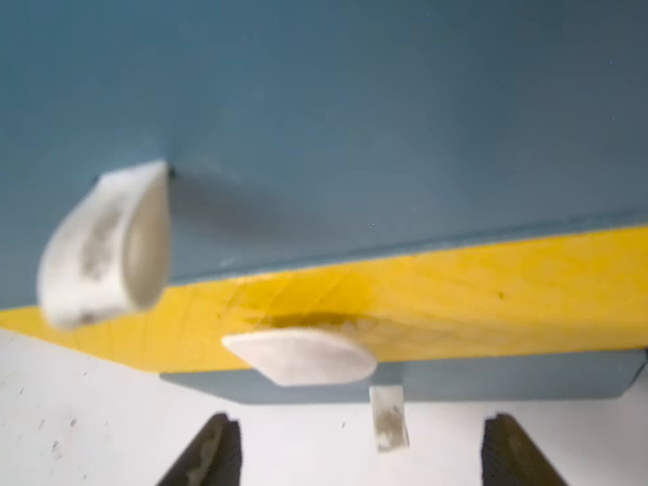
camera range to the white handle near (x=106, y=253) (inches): 2.1
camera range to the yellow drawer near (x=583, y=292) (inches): 3.8
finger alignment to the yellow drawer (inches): right: 2.0, up: 1.0
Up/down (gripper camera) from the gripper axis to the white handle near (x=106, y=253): up
